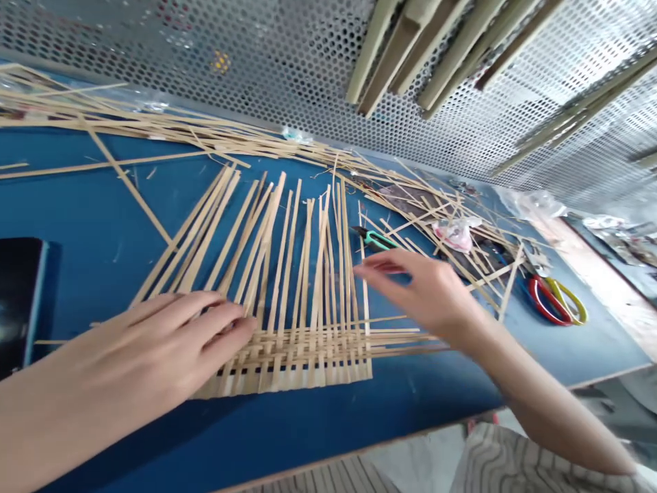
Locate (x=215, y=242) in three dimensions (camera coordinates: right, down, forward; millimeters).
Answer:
(-120, -6, 242)

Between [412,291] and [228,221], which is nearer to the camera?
[412,291]

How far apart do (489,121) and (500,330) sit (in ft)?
1.816

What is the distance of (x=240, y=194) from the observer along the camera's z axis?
0.985 feet

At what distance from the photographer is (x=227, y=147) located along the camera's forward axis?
34.5 centimetres

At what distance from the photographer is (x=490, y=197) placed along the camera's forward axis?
22.97 inches

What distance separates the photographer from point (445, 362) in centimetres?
23.0

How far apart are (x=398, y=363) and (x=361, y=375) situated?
0.146ft

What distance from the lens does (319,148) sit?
439 mm

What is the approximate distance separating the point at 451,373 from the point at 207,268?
29.6cm

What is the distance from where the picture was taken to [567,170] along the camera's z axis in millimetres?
601

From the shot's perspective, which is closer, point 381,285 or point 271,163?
point 381,285

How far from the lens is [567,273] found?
1.529ft

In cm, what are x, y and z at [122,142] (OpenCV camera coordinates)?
(-26.5, -17.9, 29.9)

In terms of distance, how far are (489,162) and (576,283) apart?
0.438 meters

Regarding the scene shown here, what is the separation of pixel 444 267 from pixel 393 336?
12.6 cm

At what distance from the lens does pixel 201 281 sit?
21.2 centimetres

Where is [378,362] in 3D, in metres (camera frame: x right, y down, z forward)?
(0.051, 0.154, 0.212)

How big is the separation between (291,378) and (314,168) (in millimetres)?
396

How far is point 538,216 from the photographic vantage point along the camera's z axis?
0.610m

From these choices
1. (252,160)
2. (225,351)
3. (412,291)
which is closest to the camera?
(225,351)

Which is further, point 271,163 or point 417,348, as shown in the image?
point 271,163

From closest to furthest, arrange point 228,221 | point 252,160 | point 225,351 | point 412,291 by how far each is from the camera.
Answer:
point 225,351 < point 412,291 < point 228,221 < point 252,160
